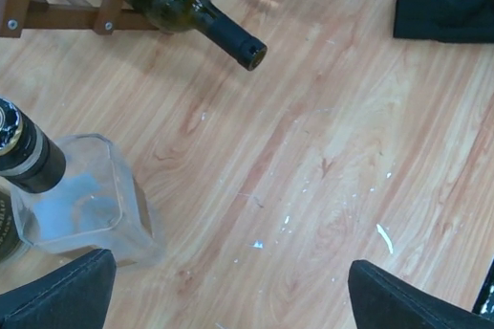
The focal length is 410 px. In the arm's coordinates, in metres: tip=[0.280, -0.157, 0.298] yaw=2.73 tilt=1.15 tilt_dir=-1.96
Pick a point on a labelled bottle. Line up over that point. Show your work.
Labelled bottle: at (82, 208)
Where the gripper would land: (241, 307)
Error right in the picture ≈ -0.092 m
Error up in the picture ≈ 0.043 m
Picture right, in the arm's axes = (cos(yaw), sin(yaw)) = (cos(2.73), sin(2.73)) = (-0.916, 0.400)
Picture up, in the arm's axes = (-sin(yaw), cos(yaw)) = (-0.400, -0.916)
Move = error right × picture right + error up × picture up = -0.092 × (-0.916, 0.400) + 0.043 × (-0.400, -0.916) = (0.067, -0.076) m
New position = tip + move = (0.280, -0.157) + (0.067, -0.076) = (0.347, -0.233) m
Length of the move = √(0.067² + (-0.076)²) = 0.101 m
Lined up before the move (within 0.02 m)? 0.101 ≥ 0.02, so no
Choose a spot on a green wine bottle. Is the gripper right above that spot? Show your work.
Green wine bottle: at (172, 0)
Where the gripper would land: (241, 307)
Error right in the picture ≈ -0.071 m
Error up in the picture ≈ 0.283 m
Picture right, in the arm's axes = (cos(yaw), sin(yaw)) = (cos(2.73), sin(2.73)) = (-0.916, 0.400)
Picture up, in the arm's axes = (-sin(yaw), cos(yaw)) = (-0.400, -0.916)
Move = error right × picture right + error up × picture up = -0.071 × (-0.916, 0.400) + 0.283 × (-0.400, -0.916) = (-0.048, -0.288) m
New position = tip + move = (0.280, -0.157) + (-0.048, -0.288) = (0.232, -0.445) m
Length of the move = √((-0.048)² + (-0.288)²) = 0.292 m
Lined up (within 0.02 m)? 0.292 ≥ 0.02, so no
